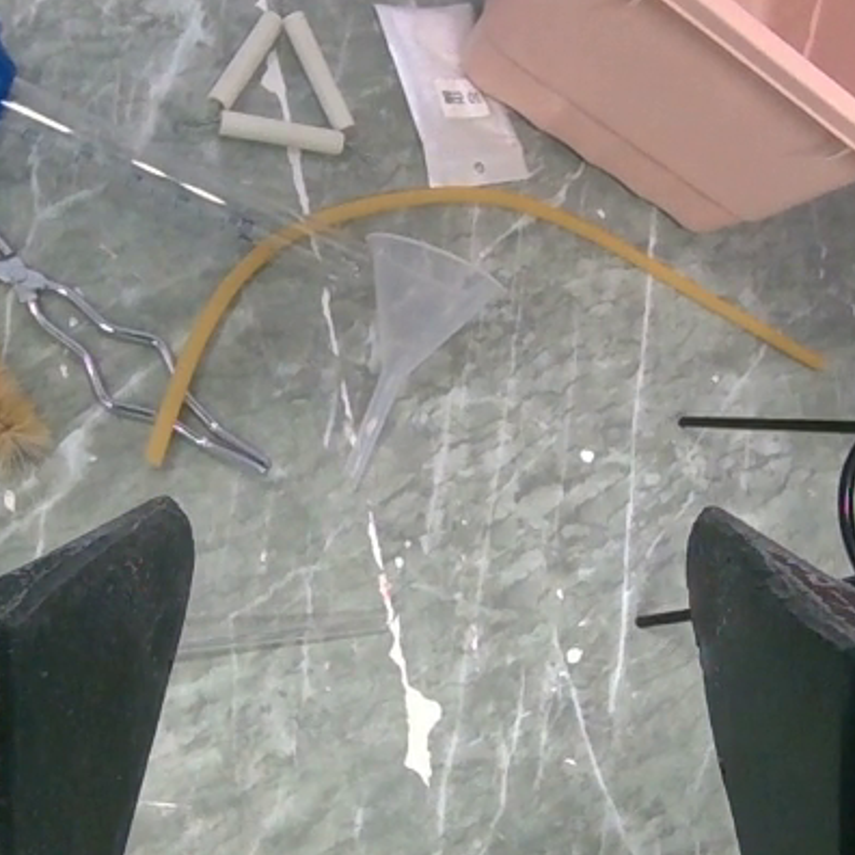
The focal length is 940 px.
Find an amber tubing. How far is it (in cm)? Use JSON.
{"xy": [460, 195], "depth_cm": 44.9}
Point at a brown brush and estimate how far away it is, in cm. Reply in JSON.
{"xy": [3, 428], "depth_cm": 32.3}
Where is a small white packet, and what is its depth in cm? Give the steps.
Position in the image: (460, 119)
Opposite edges: (428, 10), (481, 184)
Size in pixels = √((481 − 428)² + (184 − 10)²) = 182 px
Actual size ≈ 9.2 cm
Distance from the camera = focal length × actual size ÷ size in pixels = 940 × 9.2 ÷ 182 = 47.5 cm
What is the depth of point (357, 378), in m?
0.41
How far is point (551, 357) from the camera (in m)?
0.46
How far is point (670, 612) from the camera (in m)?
0.46
